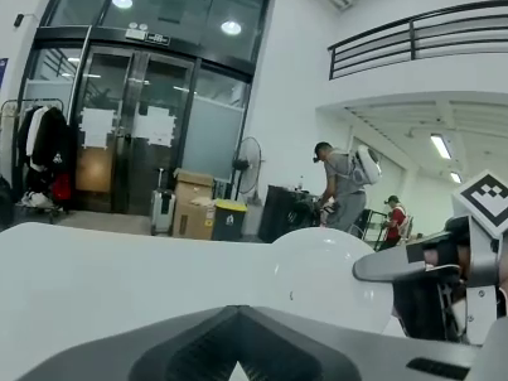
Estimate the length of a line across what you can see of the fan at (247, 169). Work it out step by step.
Physical size ≈ 85.0 cm
Edge pixels: (247, 138), (247, 193)
Apparent size = 193 - 138 = 55 px
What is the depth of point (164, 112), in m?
2.504
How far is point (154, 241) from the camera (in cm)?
53.0
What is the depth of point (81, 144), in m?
2.197
